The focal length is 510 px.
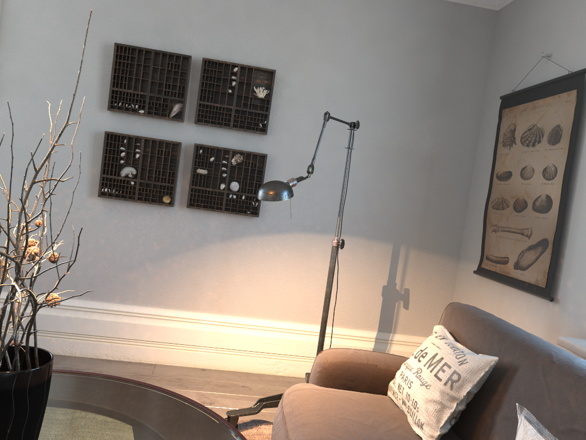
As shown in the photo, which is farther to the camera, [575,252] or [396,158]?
[396,158]

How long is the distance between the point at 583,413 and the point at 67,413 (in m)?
1.45

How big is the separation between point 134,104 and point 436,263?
2277 millimetres

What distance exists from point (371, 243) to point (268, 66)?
1.36 m

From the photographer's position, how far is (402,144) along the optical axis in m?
3.45

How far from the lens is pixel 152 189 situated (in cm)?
322

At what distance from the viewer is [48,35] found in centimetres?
314

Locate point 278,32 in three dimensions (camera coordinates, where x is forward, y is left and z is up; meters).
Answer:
(3.31, 0.09, 1.20)

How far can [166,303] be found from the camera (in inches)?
131

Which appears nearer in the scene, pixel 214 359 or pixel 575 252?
pixel 575 252

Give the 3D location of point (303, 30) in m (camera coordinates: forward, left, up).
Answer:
(3.32, -0.07, 1.22)

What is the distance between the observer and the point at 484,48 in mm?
3481

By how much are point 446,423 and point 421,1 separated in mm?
2734

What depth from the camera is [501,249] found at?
117 inches

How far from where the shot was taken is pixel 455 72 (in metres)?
3.47

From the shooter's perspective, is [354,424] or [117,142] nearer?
[354,424]

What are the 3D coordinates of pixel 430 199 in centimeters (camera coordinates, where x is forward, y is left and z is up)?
(350, -95, 12)

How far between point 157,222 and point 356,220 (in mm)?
1315

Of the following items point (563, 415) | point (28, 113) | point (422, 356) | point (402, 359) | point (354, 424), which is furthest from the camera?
point (28, 113)

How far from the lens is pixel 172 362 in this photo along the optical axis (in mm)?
3311

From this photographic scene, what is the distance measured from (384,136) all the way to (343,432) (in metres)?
2.19

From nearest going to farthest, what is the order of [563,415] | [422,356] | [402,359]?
[563,415] → [422,356] → [402,359]

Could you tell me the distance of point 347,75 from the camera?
11.1 ft
